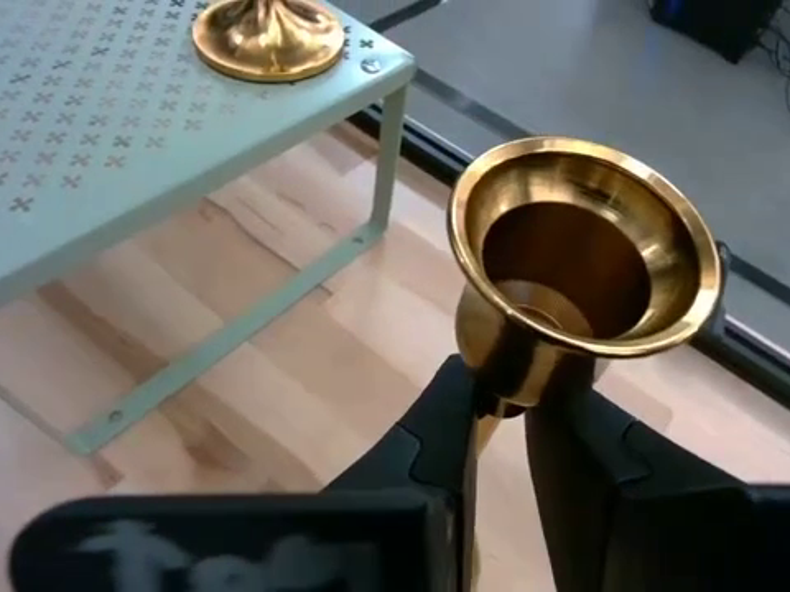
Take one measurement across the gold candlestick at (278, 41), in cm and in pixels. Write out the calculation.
True size ≈ 6.5 cm
Opposite edges: (193, 41), (343, 41)
Size in pixels = 343 − 193 = 150 px
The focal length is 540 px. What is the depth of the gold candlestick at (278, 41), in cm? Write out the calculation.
Distance = focal length × true size / size in pixels = 540 × 6.5 / 150 = 23.4 cm
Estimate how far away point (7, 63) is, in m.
0.215
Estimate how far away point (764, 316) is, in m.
1.576
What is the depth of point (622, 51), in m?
2.279
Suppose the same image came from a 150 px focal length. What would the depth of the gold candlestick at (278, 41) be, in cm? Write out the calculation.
Distance = focal length × true size / size in pixels = 150 × 6.5 / 150 = 6.5 cm
